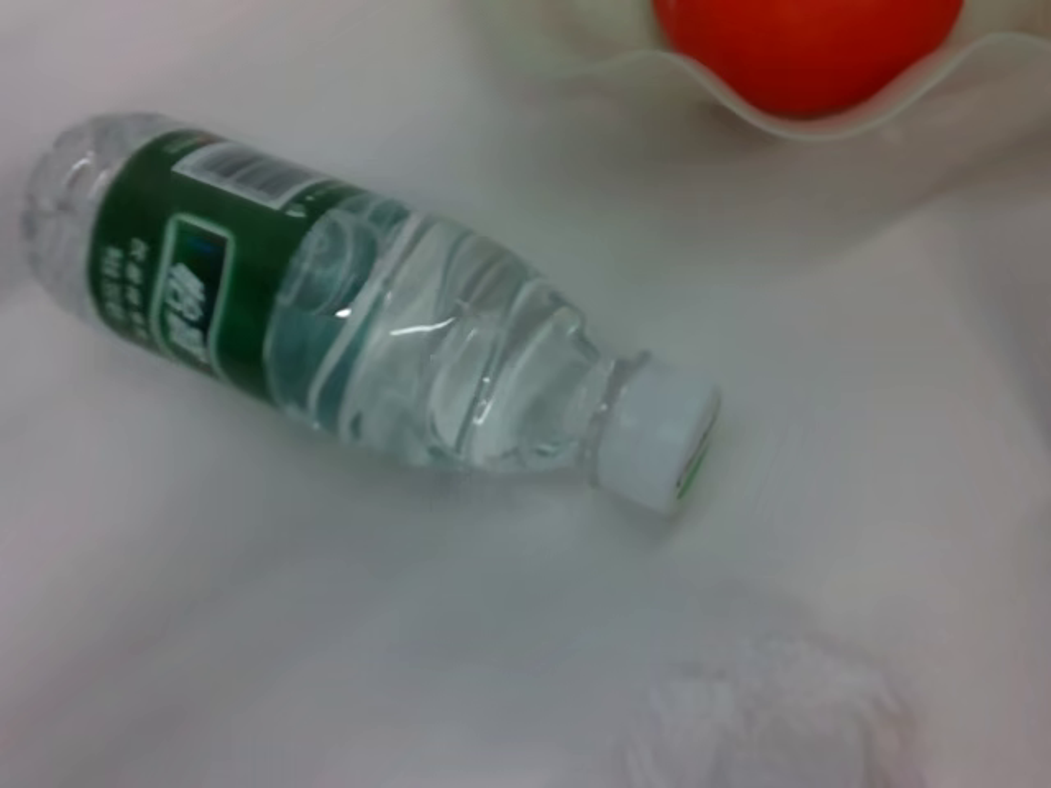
Q1. How long do you think the bottle at [353, 337] is? Answer in m. Leave out the unit.
A1. 0.18

Q2. What's the depth to the bottle at [353, 337]? Answer in m. Leave out the unit.
A2. 0.22

Q3. What's the actual width across the bottle at [353, 337]? Answer in m. Leave out the unit.
A3. 0.06

